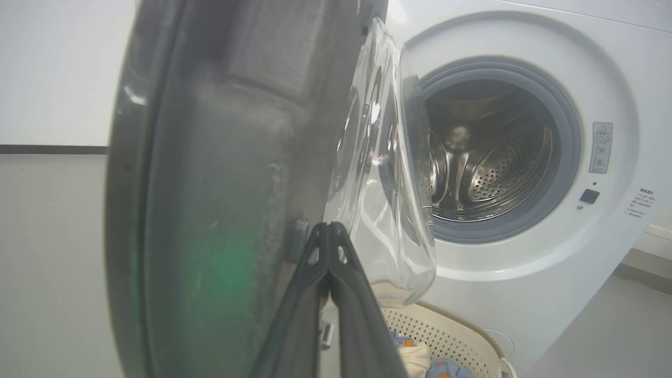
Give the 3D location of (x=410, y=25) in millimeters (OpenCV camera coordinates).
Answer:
(124, -295, 419)

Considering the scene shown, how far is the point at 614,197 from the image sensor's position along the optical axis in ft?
1.333

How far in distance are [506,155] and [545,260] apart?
21.7cm

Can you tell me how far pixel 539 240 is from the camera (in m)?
0.480

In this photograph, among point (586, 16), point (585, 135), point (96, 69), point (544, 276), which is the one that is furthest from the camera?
point (96, 69)

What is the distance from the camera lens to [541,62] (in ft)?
1.272

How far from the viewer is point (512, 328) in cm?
54.5

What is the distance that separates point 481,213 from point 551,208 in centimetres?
11.6

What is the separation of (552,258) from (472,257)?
137 millimetres

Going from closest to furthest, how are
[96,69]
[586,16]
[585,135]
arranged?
[586,16] → [585,135] → [96,69]

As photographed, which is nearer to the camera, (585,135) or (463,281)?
(585,135)

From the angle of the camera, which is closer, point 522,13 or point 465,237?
point 522,13

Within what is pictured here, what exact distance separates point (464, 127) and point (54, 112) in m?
1.766

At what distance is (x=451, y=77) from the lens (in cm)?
43.8

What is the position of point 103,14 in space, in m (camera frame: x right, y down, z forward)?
(-0.994, -0.810, 1.026)

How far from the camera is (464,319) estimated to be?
578mm

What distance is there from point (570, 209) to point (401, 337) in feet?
1.439

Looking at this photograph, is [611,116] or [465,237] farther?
[465,237]

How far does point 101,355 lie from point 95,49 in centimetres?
131.5

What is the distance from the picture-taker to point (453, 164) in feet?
1.700

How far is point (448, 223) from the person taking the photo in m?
0.545

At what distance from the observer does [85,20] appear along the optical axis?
1029 millimetres

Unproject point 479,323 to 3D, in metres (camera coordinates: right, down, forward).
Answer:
(0.322, 0.272, 0.570)
